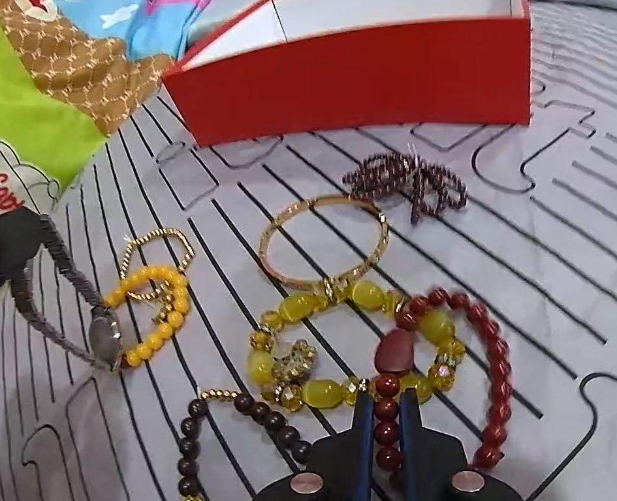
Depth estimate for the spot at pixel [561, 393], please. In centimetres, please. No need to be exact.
11 cm

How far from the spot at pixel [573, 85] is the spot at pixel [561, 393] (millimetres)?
208 mm

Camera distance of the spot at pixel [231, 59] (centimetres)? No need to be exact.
22 cm

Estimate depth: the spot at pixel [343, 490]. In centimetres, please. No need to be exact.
7 cm

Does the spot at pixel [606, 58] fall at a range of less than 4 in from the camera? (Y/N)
N

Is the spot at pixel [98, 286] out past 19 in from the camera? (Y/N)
N

